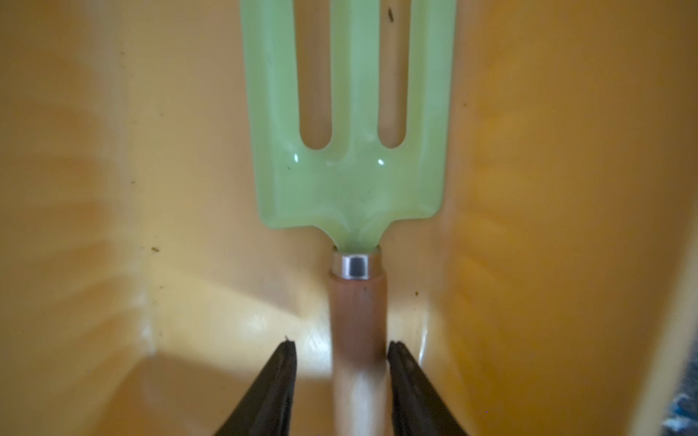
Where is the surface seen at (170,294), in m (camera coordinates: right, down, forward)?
(-0.080, 0.034, 0.114)

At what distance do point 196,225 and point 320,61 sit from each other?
0.082 meters

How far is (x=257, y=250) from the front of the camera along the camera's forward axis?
0.108 meters

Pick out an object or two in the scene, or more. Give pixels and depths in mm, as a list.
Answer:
- hand rake (350, 188): 90 mm

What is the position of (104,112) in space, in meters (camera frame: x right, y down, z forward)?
(-0.094, -0.039, 0.096)

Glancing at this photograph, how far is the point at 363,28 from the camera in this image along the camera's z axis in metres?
0.080

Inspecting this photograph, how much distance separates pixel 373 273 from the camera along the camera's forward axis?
8.8cm

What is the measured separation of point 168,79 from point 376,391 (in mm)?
138

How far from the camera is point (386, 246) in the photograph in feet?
0.347

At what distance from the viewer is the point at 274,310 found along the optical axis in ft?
0.374

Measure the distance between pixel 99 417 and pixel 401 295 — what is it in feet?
0.457

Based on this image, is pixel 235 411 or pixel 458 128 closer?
pixel 235 411

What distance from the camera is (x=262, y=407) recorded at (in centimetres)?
6.4

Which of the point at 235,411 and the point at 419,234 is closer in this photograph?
the point at 235,411

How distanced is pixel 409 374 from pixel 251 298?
0.074 m

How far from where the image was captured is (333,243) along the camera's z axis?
106 millimetres

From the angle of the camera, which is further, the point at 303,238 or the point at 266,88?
the point at 303,238

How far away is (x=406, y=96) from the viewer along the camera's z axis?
0.304 feet
